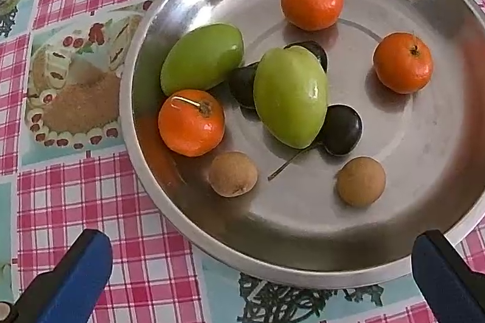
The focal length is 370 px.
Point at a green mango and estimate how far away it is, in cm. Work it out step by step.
Location: (208, 52)
Endpoints: (163, 63), (243, 52)
Apparent size = √((243 - 163)² + (63 - 52)²) = 81 px
Physical size ≈ 4.8 cm
Depth = focal length · physical size / apparent size = 370 · 4.8 / 81 = 21.9 cm
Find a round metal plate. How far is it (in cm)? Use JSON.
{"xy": [445, 142], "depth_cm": 20.8}
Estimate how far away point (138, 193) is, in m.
0.211
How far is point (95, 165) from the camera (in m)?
0.220
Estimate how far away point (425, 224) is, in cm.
18.0
